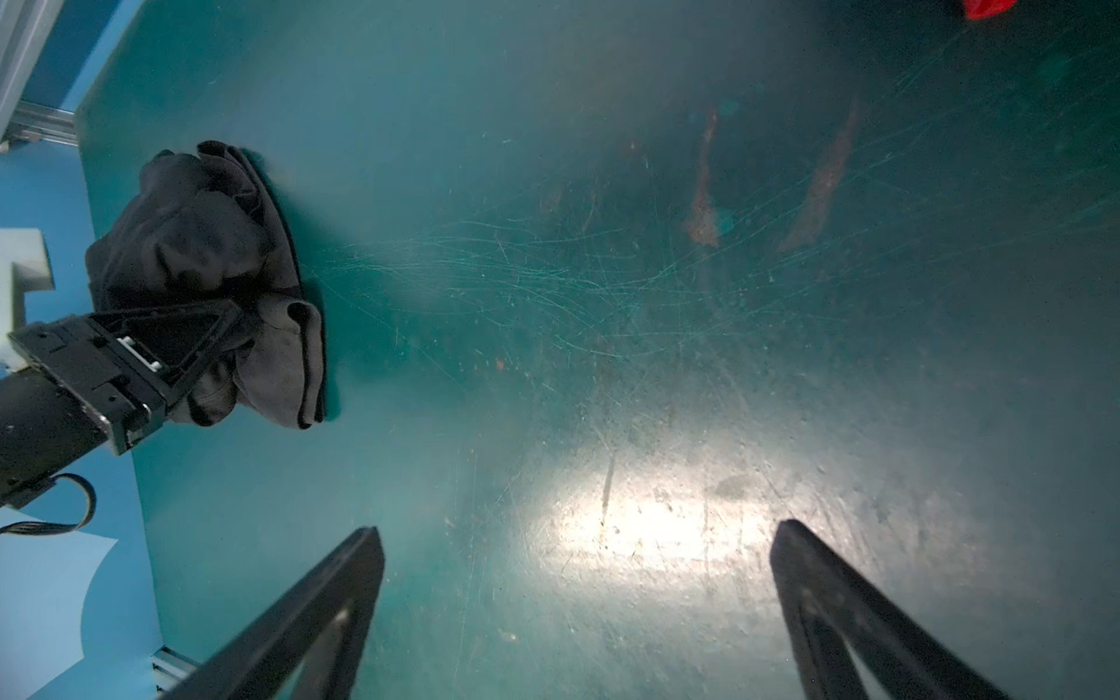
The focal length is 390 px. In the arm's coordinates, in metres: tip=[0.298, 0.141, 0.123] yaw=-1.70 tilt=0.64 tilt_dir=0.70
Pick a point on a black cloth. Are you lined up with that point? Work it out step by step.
Black cloth: pixel (196, 241)
Where the gripper would land if lowered vertically: (664, 428)
Offset right in the image ≈ -0.330 m
Offset up in the image ≈ 0.101 m
Image right, in the arm's axes = (cos(yaw), sin(yaw)) = (cos(-1.70), sin(-1.70)) = (-0.129, -0.992)
Image up, in the arm's axes = (-sin(yaw), cos(yaw)) = (0.992, -0.129)
Move = offset right × image right + offset up × image up = -0.330 × (-0.129, -0.992) + 0.101 × (0.992, -0.129) = (0.143, 0.314) m
Target = tip + move = (0.298, 0.141) + (0.143, 0.314) = (0.441, 0.455) m
Length of the move = √(0.143² + 0.314²) = 0.345 m
Lined up (within 0.02 m)? 0.345 ≥ 0.02, so no
